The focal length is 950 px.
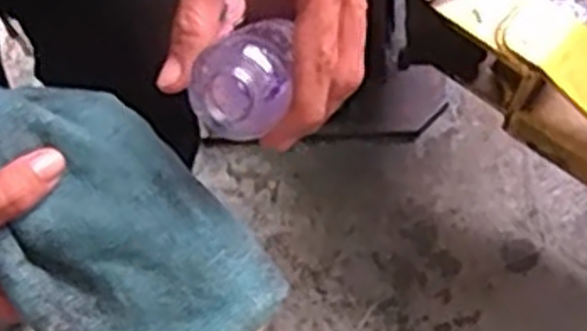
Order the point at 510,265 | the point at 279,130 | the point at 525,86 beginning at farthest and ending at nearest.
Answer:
the point at 510,265 > the point at 525,86 > the point at 279,130

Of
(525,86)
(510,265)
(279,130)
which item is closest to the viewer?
(279,130)

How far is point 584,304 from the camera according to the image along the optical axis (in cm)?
130.7

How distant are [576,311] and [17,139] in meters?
1.02

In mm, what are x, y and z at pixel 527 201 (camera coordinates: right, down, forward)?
(340, 53, 1371)

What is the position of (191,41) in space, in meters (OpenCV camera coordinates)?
(-0.046, -0.056, 0.428)

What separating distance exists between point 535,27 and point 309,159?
0.43 m

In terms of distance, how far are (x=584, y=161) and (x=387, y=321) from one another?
364 millimetres

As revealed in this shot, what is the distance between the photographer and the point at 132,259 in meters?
0.46

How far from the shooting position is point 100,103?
482 mm

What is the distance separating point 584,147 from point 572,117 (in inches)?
1.86

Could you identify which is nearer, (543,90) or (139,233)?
(139,233)

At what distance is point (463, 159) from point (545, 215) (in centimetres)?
14.4

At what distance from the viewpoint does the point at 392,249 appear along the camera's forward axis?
4.436 feet

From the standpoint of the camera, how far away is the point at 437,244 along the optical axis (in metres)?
1.36

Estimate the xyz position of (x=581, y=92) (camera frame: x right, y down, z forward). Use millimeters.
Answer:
(327, -83, 1072)

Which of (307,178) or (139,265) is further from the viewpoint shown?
(307,178)

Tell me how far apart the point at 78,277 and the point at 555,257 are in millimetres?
994

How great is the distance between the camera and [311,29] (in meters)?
0.41

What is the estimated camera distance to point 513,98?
1164mm

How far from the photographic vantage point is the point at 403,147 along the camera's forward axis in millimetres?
1410

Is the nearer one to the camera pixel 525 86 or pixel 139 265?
pixel 139 265

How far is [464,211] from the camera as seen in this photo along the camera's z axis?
1.37 metres
